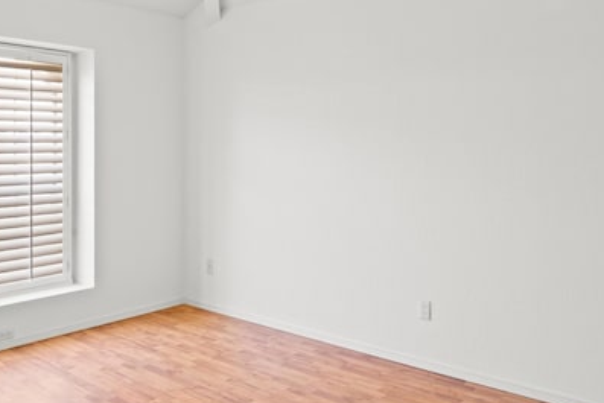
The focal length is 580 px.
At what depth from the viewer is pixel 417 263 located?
379 cm

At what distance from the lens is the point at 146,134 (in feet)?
15.9

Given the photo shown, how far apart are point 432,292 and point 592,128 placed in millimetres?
1352

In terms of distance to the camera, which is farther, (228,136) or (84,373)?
(228,136)

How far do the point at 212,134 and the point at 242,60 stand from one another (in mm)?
699

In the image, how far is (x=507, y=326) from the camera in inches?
136

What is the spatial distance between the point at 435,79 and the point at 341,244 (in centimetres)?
131

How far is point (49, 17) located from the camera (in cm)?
411

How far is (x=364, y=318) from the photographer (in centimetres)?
407

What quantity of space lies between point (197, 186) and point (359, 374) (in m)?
2.25

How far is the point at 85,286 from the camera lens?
4551 millimetres

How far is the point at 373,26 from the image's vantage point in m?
3.90

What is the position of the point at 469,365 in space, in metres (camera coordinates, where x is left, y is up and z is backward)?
(-1.00, -0.98, -3.61)

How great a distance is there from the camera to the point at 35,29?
404cm

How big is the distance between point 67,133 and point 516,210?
131 inches

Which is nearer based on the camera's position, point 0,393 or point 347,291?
point 0,393

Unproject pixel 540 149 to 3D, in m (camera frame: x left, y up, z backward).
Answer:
(-1.32, 0.29, -3.26)

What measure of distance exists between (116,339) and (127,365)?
1.87 feet

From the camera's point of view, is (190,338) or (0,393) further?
(190,338)

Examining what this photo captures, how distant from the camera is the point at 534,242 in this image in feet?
10.9

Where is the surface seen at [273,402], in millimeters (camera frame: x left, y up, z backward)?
(161, -1090, -3249)
